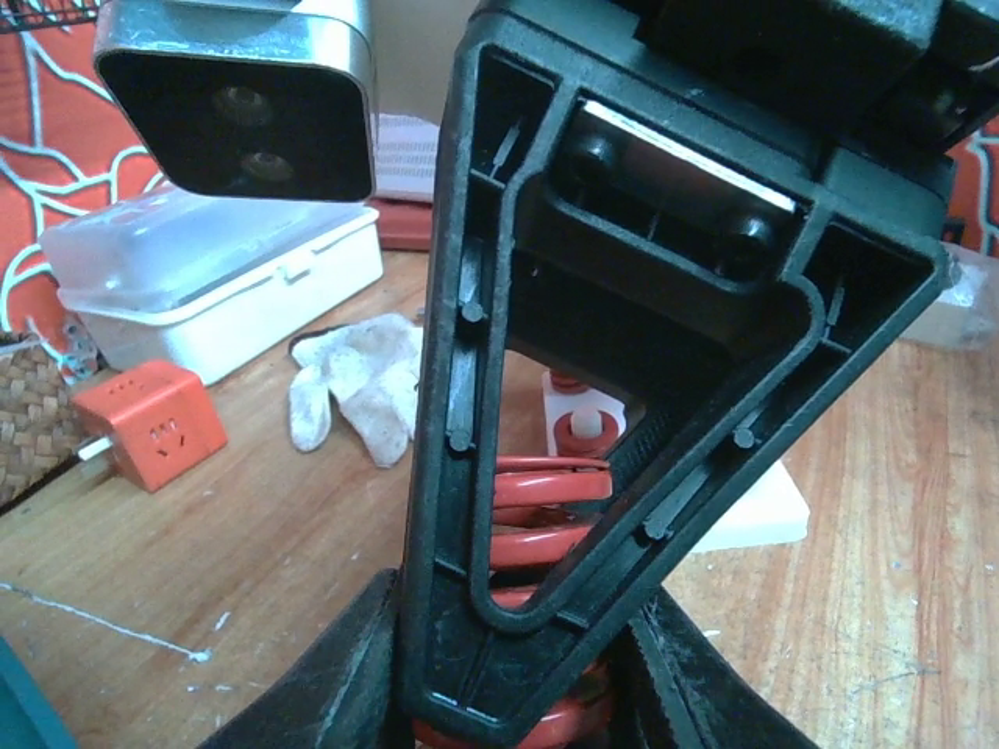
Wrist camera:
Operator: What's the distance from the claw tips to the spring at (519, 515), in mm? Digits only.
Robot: 13
